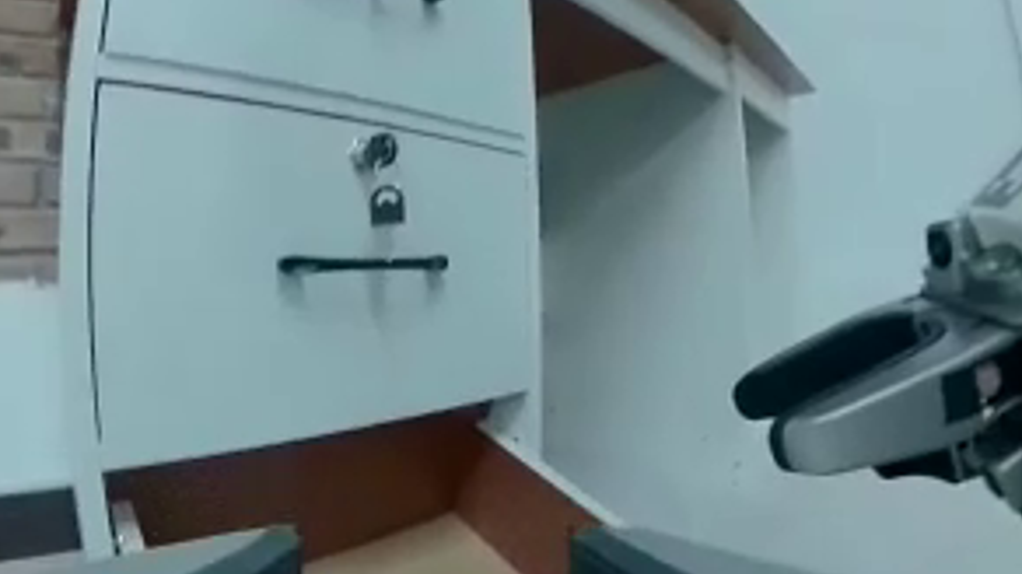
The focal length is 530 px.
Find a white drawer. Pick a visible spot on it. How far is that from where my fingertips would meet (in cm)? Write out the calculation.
Where the fingertips would meet: pixel (486, 513), depth ≈ 11.0 cm
White drawer: pixel (211, 348), depth ≈ 25.2 cm
Forward = object depth - fingertip depth = 25.2 - 11.0 = 14.2 cm
Right of the fingertips ≈ -12.8 cm
Down from the fingertips ≈ -1.4 cm
Total distance = sqrt(forward^2 + right^2 + down^2) = sqrt(14.2^2 + (-12.8)^2 + (-1.4)^2) = 19.2 cm
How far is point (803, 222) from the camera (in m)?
1.17
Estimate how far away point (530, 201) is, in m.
0.41
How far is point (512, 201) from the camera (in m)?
0.40
